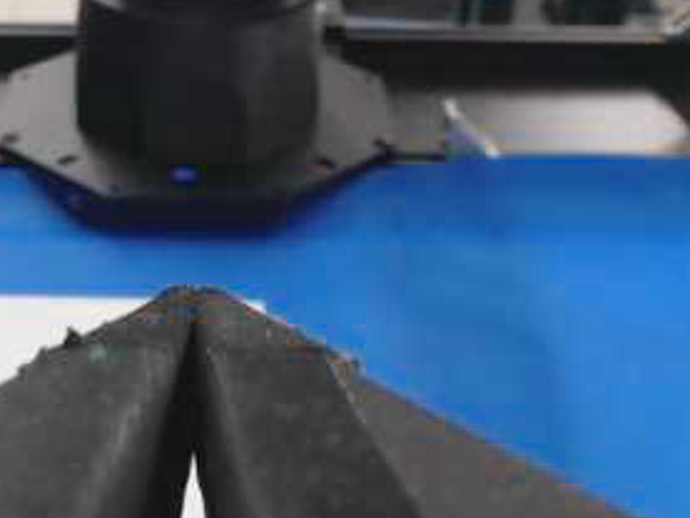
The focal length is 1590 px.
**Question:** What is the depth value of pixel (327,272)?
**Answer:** 73.7 cm

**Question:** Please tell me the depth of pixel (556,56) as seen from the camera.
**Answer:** 95.1 cm

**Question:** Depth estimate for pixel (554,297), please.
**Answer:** 72.7 cm

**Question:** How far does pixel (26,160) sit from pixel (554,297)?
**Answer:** 26.8 cm

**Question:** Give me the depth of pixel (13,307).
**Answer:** 69.0 cm

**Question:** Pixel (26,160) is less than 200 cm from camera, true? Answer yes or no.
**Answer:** yes

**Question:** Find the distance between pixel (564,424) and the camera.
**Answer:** 15.1 cm

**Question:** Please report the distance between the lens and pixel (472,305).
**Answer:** 72.0 cm

